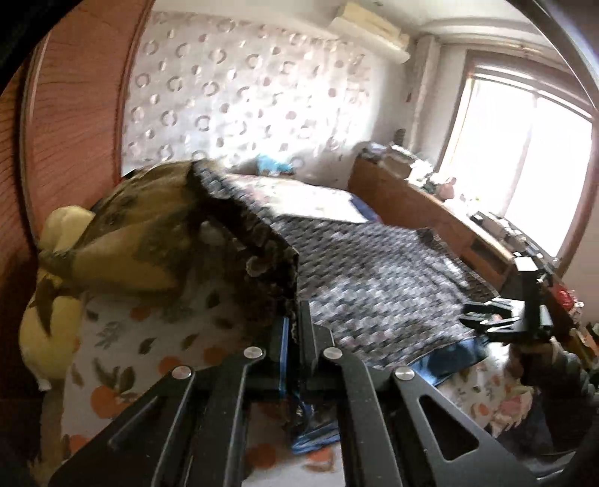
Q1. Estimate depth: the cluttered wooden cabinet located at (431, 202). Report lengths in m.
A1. Close to 1.438 m.

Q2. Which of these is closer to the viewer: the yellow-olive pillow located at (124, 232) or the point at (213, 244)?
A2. The yellow-olive pillow located at (124, 232) is closest.

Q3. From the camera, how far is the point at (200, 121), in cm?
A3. 156.5 cm.

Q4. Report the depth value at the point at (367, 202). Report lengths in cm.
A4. I'd estimate 205.8 cm.

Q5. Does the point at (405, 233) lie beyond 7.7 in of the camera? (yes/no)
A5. yes

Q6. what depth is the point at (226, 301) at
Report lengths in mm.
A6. That's 217 mm.

